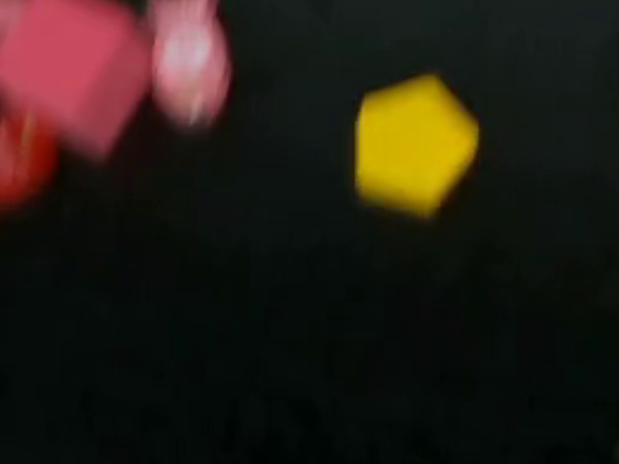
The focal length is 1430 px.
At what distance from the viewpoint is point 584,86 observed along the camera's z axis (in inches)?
16.67

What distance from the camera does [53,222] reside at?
0.43 meters

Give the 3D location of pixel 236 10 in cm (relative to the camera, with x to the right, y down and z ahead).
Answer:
(-2.2, -6.9, 44.4)

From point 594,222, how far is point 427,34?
0.07 metres

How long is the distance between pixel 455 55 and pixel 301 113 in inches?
1.89

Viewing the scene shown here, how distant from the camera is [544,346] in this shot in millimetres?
407

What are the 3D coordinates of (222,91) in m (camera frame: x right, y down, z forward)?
(-0.026, -0.043, 0.437)

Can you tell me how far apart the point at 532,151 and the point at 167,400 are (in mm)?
126

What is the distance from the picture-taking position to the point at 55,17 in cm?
43.3

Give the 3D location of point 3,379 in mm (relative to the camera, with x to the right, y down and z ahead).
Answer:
(-90, 44, 423)

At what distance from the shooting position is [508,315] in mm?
410

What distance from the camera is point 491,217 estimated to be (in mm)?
417

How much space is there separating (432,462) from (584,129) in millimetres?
103

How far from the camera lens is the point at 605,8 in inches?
16.87

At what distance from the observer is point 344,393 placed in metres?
0.41

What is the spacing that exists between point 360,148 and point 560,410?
91 millimetres

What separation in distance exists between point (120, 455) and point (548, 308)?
126 mm

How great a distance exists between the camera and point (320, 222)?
16.66 inches
